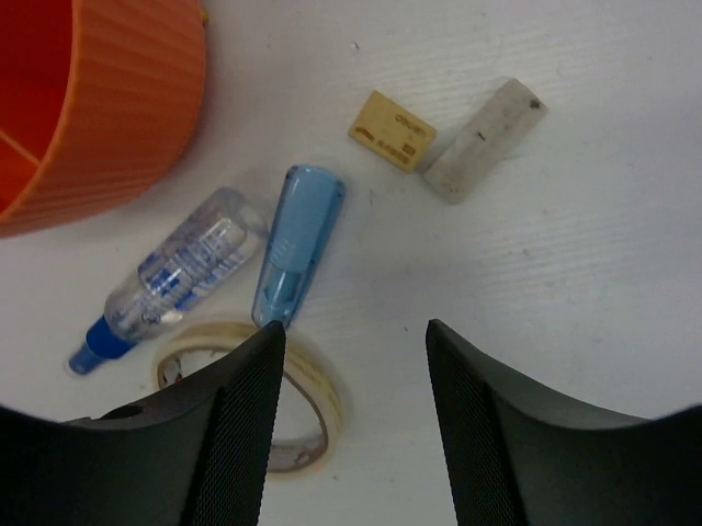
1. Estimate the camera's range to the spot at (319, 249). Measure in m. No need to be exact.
0.20
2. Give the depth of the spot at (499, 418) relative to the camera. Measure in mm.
76
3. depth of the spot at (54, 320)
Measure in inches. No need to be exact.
9
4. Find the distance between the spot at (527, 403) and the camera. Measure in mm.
78
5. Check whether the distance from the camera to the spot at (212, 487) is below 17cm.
yes
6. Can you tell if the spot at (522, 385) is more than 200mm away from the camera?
no
